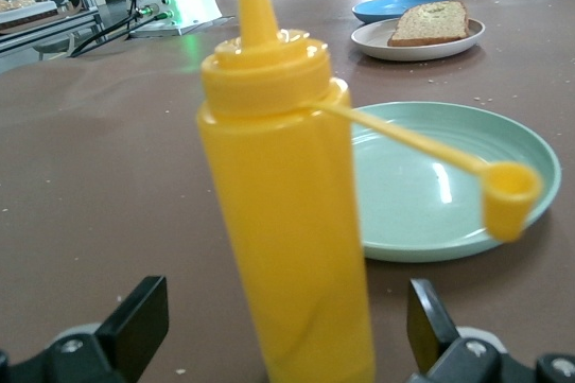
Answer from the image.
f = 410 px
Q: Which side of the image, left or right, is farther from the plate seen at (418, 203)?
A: left
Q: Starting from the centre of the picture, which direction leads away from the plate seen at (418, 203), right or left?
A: left
